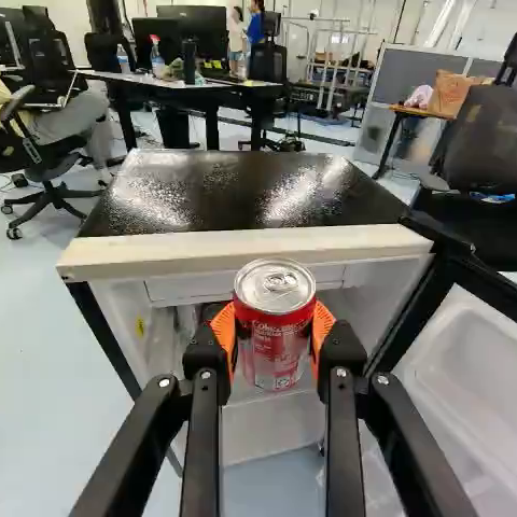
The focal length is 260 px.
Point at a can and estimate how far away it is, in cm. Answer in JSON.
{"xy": [275, 345], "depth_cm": 18.1}
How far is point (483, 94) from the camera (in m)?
1.126
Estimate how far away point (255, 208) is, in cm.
36.4
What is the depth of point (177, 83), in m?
1.642
